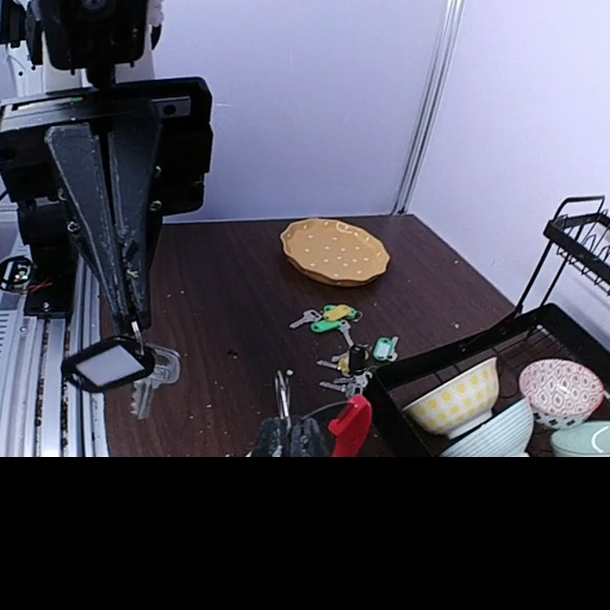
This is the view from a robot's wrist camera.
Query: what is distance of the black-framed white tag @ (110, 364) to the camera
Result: Roughly 12.5 cm.
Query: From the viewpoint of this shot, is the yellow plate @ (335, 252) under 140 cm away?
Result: Yes.
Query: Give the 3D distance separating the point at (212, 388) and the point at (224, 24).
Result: Roughly 58.7 cm.
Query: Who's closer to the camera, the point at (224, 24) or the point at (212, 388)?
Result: The point at (212, 388).
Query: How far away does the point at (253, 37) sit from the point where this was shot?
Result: Roughly 67.6 cm.
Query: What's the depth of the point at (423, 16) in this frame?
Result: Roughly 77.6 cm.
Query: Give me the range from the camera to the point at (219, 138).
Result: Roughly 75.4 cm.
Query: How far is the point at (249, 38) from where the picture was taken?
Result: Roughly 67.6 cm.
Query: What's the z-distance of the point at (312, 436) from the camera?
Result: Roughly 8.1 cm.
